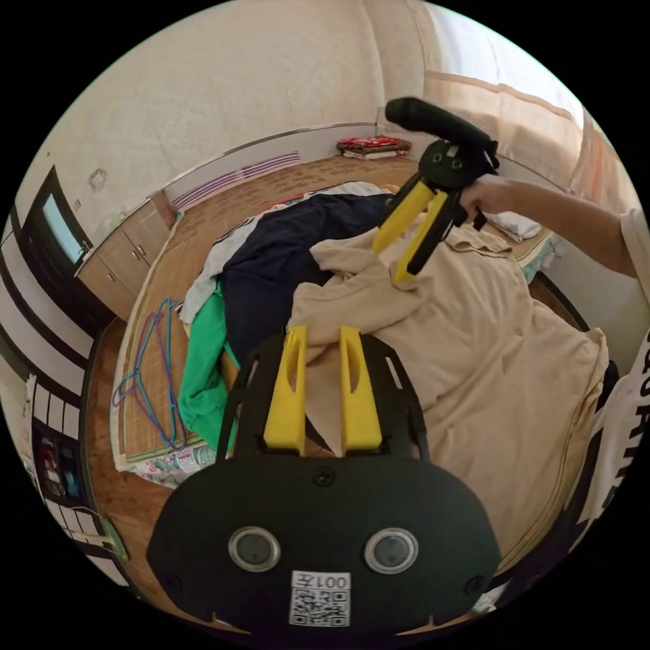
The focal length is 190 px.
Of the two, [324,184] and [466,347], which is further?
[324,184]

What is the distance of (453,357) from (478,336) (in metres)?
0.07

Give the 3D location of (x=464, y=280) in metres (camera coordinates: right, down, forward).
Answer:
(0.238, -0.085, 0.277)

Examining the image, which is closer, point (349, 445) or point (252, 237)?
point (349, 445)

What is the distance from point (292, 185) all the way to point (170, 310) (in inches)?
42.39

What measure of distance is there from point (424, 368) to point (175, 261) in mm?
1073

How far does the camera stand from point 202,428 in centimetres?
22.2

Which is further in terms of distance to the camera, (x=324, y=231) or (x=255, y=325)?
(x=324, y=231)

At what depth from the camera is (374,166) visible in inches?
46.58

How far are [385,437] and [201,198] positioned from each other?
7.440 feet

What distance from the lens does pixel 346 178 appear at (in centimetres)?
99.9

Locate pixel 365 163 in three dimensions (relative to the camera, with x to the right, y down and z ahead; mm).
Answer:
(319, -1445, 1268)

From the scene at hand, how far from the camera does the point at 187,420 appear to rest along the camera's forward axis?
0.713ft

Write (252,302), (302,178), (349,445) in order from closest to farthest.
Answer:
(349,445) < (252,302) < (302,178)

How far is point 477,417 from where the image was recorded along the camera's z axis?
17.6 centimetres

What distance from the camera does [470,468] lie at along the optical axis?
0.464 feet

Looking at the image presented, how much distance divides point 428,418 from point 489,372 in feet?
0.39

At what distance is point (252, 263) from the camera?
0.36 m

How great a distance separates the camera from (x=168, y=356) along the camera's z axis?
388mm

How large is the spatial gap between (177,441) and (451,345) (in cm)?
51.4

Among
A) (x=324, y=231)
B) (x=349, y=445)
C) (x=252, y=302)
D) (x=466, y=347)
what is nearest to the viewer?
(x=349, y=445)

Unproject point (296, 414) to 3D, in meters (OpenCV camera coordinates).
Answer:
(-0.013, 0.034, 0.071)

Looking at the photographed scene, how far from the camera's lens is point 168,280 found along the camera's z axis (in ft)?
2.03
